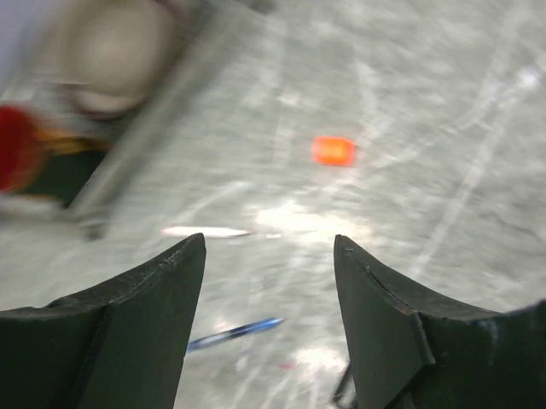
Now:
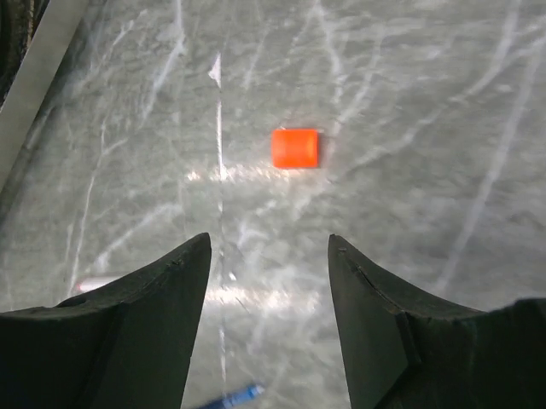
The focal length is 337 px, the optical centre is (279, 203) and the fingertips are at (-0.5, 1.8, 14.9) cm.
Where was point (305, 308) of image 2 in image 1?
[324, 265]
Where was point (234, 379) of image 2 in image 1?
[256, 313]
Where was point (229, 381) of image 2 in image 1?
[252, 314]
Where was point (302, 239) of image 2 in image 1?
[329, 214]
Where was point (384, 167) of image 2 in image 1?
[394, 171]
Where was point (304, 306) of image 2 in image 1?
[323, 263]
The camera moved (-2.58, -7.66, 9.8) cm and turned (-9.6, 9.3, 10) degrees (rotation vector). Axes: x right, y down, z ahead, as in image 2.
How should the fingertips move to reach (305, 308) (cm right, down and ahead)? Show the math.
In image 1: (324, 265)
Lens distortion: small
Corrected for the turn = (324, 265) rotated by (9.6, -9.3, -10) degrees = (274, 204)
Shift in y = 204 - 308 = -104 px
Pixels from centre = 204 - 203 = 1 px
Depth = (focal length * move down - pixels from centre * move ahead) / shift = (337 * (-7.66) - 1 * 9.8) / (-104) = (-2581.42 - 9.8) / (-104) = -2591.22 / (-104) = 24.9 cm
Right of the camera = (x - centre x) * depth / focal length = (305 - 279) * 24.9 / 337 = 1.9 cm
Down from the camera = (y - centre y) * depth / focal length = (308 - 203) * 24.9 / 337 = 7.8 cm
From the fingertips = (right, down, depth) - fingertips = (1.9, 7.8, 24.9) - (-0.5, 1.8, 14.9) = (2.4, 6.0, 10.0) cm
Between the fingers? no
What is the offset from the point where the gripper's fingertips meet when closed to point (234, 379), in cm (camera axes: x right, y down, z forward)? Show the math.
In image 1: (256, 313)
Lens distortion: small
Corrected for the turn = (256, 313) rotated by (9.6, -9.3, -10) degrees = (217, 262)
Shift in y = 262 - 379 = -117 px
Pixels from centre = 262 - 203 = 59 px
Depth = (focal length * move down - pixels from centre * move ahead) / shift = (337 * (-7.66) - 59 * 9.8) / (-117) = (-2581.42 - 578.2) / (-117) = -3159.62 / (-117) = 27.0 cm
Right of the camera: about -3.7 cm
Down from the camera: about 14.3 cm
From the fingertips = (right, down, depth) - fingertips = (-3.7, 14.3, 27.0) - (-0.5, 1.8, 14.9) = (-3.2, 12.5, 12.1) cm
Between the fingers? no
